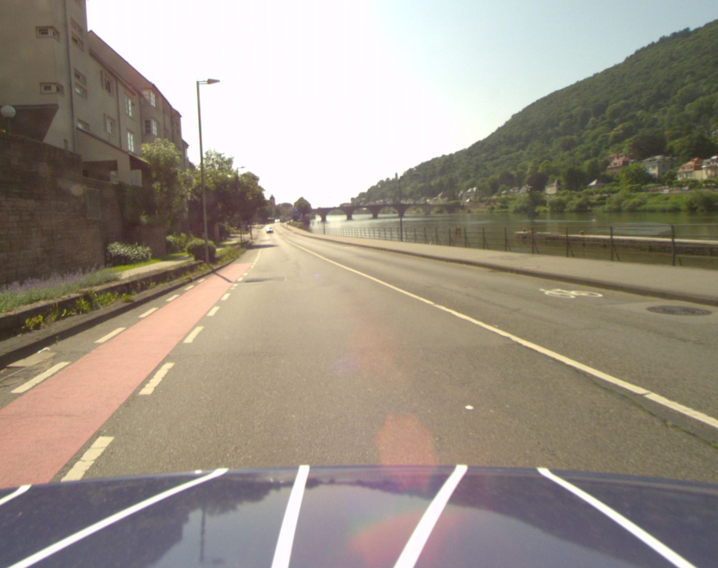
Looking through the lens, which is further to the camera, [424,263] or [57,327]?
[424,263]

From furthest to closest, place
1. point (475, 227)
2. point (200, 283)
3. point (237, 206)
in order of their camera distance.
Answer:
point (237, 206)
point (475, 227)
point (200, 283)

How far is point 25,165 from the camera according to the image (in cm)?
1171

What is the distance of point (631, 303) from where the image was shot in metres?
10.1

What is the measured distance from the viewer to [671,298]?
31.6ft

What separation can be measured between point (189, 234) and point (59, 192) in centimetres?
2305

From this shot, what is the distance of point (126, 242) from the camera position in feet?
72.5

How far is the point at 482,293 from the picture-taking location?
11549 mm

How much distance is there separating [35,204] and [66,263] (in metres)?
2.48

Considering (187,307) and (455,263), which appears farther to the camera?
(455,263)

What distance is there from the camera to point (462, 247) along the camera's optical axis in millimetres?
24951

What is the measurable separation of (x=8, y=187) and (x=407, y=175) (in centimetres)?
2991

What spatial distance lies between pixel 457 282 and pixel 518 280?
1688 mm

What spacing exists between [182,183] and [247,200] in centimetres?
1964

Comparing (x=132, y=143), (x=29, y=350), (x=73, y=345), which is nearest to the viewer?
(x=29, y=350)

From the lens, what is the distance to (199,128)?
1895 centimetres

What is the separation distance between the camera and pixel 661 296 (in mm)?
9891

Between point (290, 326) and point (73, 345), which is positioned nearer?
point (73, 345)

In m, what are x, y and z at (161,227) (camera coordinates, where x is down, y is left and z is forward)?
(-3.40, 12.11, 26.94)

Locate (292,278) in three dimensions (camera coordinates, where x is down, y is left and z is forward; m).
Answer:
(-0.19, 2.27, 15.32)

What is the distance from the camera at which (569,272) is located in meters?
13.6

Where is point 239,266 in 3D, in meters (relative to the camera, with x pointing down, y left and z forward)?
(-0.88, 5.85, 22.05)

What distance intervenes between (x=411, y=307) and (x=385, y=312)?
28.8 inches
